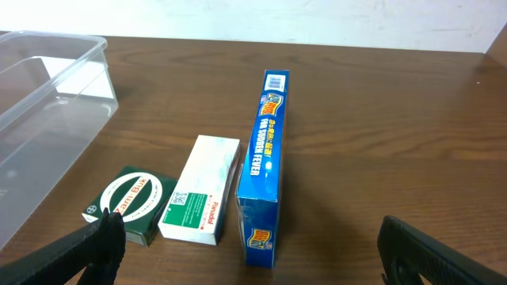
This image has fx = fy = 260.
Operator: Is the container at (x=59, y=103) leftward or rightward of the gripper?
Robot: Left.
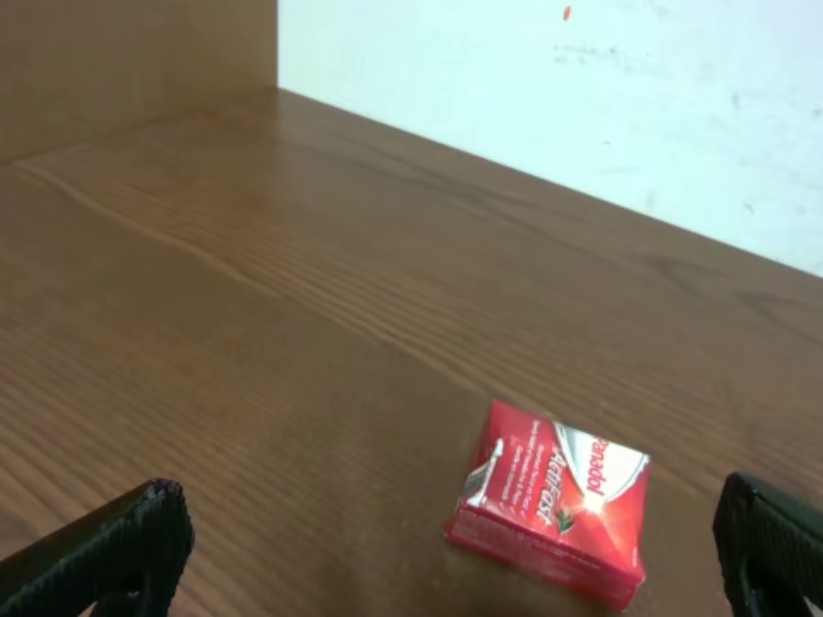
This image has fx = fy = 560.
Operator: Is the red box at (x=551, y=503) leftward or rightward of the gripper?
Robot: Right.
